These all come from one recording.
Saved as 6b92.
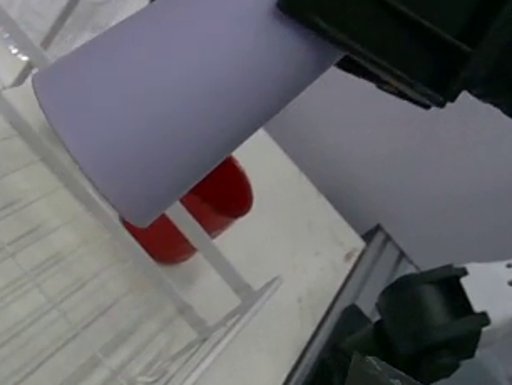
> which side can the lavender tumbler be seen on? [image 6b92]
left
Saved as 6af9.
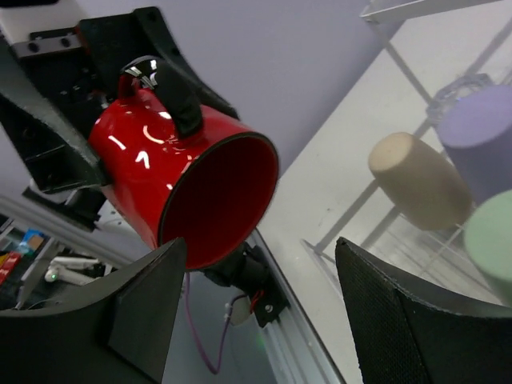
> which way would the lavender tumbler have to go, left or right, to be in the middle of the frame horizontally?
left
